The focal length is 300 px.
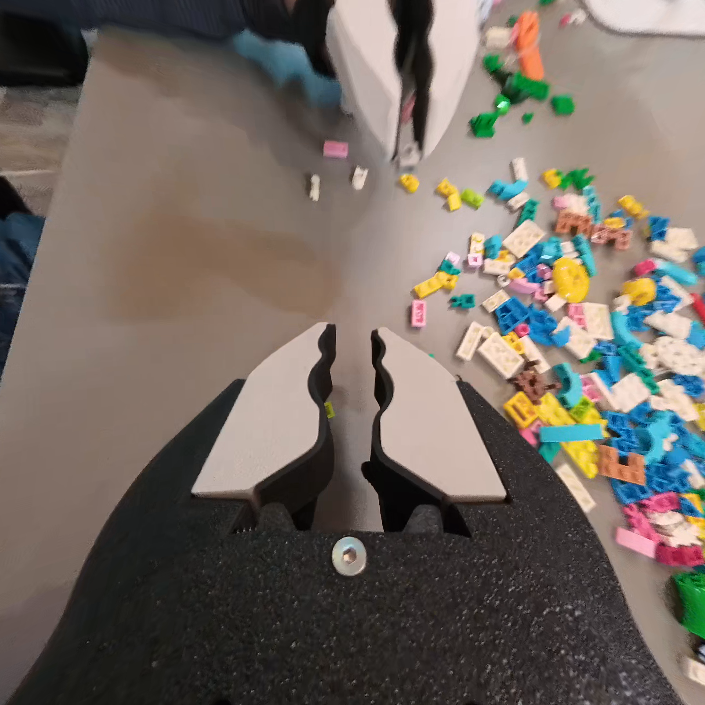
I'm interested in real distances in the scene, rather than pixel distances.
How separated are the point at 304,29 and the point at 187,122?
10.5cm

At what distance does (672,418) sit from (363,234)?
0.727ft

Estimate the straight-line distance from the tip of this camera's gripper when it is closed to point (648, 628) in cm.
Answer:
21.1

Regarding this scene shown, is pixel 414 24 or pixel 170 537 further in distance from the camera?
pixel 414 24

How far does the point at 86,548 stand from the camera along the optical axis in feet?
0.421

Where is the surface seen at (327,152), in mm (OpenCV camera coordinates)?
(-17, -137, 202)

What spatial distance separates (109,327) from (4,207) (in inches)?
15.94

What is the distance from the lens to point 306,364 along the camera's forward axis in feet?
0.330

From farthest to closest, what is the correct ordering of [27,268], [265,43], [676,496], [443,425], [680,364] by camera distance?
[27,268] > [265,43] > [680,364] > [676,496] > [443,425]

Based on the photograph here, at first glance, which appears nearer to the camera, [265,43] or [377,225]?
[377,225]

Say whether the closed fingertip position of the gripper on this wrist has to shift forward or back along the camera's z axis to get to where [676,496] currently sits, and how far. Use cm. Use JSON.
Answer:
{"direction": "forward", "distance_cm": 2.2}

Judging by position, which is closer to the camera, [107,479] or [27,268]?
[107,479]

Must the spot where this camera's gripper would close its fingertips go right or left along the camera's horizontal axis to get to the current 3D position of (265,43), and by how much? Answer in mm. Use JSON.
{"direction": "left", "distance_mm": 68}

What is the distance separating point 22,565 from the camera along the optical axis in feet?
0.406

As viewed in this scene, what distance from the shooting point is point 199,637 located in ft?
0.134

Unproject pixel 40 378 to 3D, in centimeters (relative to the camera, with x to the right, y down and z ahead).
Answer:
(-15.2, 1.3, 14.4)

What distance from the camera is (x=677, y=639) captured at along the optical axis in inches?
5.89

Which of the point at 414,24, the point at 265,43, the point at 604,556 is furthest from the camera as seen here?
the point at 265,43

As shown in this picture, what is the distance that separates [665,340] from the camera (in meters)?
0.195

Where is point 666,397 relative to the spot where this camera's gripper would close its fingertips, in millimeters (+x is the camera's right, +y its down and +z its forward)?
(193, 38, 39)

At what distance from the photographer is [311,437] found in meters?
0.075

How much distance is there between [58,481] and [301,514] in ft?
0.362

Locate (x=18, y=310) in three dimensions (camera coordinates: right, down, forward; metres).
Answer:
(-0.270, -0.034, 0.239)

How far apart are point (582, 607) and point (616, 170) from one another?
326 millimetres

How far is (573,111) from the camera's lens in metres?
0.251

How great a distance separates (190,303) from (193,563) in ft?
0.480

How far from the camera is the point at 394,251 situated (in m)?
0.192
